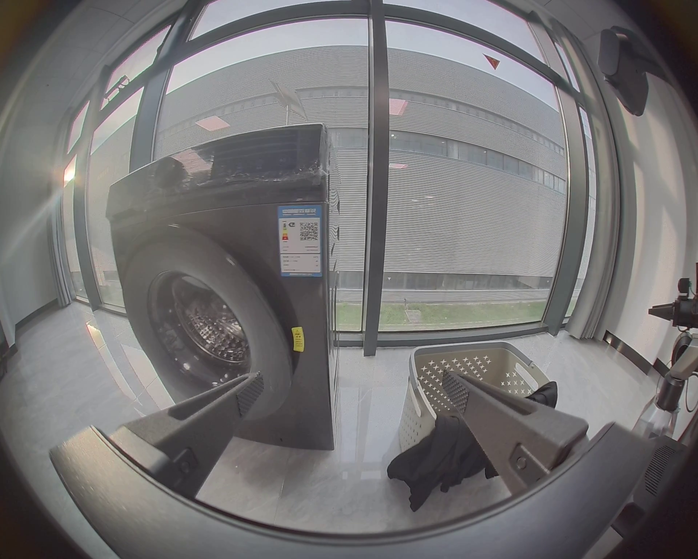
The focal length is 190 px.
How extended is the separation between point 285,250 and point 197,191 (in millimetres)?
185

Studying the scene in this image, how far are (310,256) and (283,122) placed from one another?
916mm

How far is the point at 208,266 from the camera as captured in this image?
268 mm

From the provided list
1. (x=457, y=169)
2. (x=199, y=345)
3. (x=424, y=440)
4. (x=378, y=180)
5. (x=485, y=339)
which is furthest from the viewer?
(x=485, y=339)

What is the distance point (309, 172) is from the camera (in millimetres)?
238

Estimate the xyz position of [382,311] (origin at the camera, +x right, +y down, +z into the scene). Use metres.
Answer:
(0.196, 0.184, 1.064)

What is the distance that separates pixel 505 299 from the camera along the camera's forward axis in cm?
104.3

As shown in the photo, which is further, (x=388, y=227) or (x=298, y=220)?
(x=388, y=227)

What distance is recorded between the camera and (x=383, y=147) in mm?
663

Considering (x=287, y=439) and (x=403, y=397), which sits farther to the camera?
(x=403, y=397)

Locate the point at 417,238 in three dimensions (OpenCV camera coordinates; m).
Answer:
(0.360, -0.212, 0.935)

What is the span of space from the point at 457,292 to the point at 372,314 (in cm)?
55.6

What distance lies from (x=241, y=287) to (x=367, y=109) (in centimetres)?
100.0

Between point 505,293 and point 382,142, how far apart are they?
117.3 cm

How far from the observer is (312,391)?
0.378 m

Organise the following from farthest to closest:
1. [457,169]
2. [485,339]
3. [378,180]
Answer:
[485,339] → [457,169] → [378,180]

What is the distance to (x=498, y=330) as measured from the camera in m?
1.064

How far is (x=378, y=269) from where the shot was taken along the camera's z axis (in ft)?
2.699

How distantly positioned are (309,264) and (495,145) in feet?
4.057

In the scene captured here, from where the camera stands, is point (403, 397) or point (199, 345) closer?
point (199, 345)

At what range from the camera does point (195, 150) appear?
0.751 feet

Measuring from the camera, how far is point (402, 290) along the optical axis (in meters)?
1.025

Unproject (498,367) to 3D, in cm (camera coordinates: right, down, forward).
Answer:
(50.8, 29.6, 49.7)
